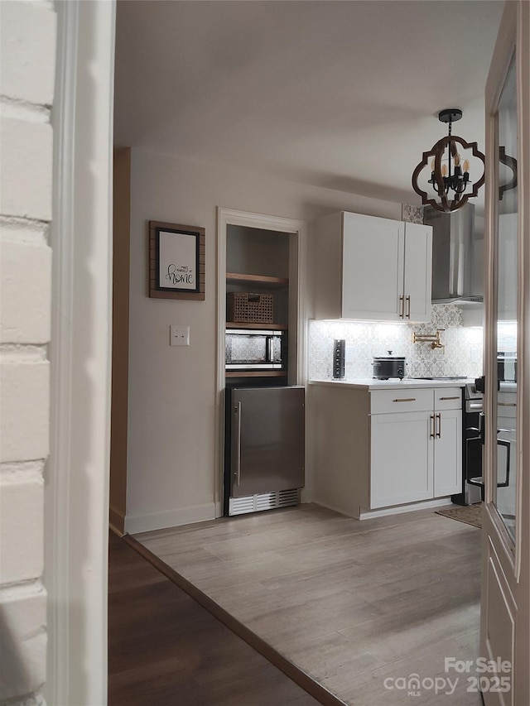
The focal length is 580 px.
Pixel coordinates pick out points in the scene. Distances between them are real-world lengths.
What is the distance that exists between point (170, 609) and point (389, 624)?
3.23ft

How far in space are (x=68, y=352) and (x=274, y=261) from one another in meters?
4.61

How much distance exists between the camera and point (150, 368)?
3816 mm

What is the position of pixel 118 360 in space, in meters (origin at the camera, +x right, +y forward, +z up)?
(-0.97, 3.86, -0.05)

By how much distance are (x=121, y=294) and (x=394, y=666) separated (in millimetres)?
2707

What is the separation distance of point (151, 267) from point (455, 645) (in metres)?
2.73

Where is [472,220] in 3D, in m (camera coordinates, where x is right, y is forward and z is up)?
(1.88, 5.25, 1.20)

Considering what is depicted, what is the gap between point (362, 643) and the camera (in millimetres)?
2322

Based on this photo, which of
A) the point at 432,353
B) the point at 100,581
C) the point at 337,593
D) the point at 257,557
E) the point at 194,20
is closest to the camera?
the point at 100,581

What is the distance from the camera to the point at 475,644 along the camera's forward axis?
231 cm

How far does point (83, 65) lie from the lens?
49 centimetres

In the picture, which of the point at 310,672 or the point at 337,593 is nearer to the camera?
the point at 310,672

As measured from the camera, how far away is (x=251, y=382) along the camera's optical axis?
185 inches

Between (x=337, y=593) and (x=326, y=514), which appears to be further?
(x=326, y=514)

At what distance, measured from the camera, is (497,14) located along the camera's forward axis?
2.25 metres

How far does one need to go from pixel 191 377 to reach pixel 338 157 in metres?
1.80

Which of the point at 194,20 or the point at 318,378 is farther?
the point at 318,378

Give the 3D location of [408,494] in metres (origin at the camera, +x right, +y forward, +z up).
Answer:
(1.06, 4.27, -1.04)

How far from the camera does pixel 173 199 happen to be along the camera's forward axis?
3.92m

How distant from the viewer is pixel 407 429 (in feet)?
14.0

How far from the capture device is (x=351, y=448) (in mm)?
4238

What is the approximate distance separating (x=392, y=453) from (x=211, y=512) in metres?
1.35

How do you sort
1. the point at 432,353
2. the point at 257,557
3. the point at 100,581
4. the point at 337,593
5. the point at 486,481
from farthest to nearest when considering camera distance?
1. the point at 432,353
2. the point at 257,557
3. the point at 337,593
4. the point at 486,481
5. the point at 100,581
